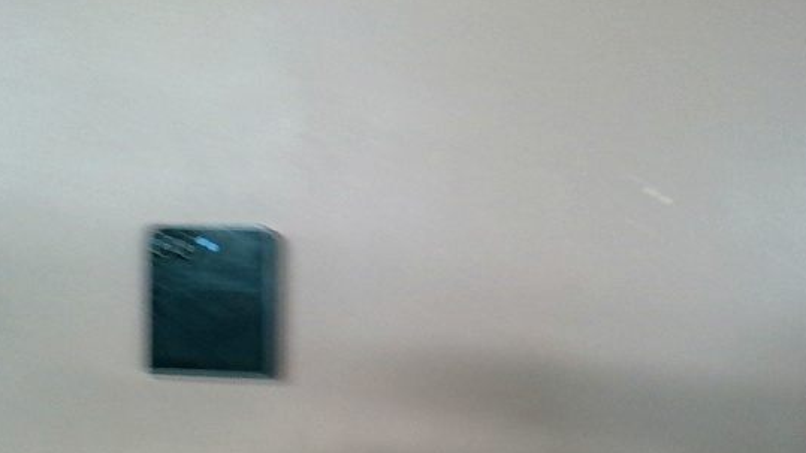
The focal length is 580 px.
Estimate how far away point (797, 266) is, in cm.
29.7
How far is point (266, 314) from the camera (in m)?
0.324
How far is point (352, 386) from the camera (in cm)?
32.5
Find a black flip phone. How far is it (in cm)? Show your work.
Location: (211, 304)
Edge pixels: (215, 226), (215, 376)
Size in the image = 376 - 226 = 150 px
Physical size ~ 8.5 cm
Distance = focal length * physical size / size in the image = 580 * 8.5 / 150 = 32.9 cm
